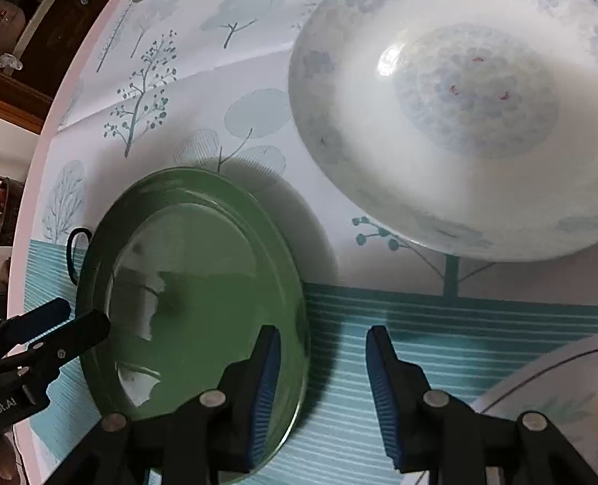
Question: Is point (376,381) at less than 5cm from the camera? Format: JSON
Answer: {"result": false}

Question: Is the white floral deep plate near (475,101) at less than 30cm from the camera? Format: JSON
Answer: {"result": true}

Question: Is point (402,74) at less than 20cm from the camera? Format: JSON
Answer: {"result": true}

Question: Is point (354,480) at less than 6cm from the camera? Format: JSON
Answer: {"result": false}

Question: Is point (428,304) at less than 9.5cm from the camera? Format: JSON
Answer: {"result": false}

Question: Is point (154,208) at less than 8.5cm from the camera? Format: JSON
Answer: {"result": false}

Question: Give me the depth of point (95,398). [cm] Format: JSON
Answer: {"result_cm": 17}

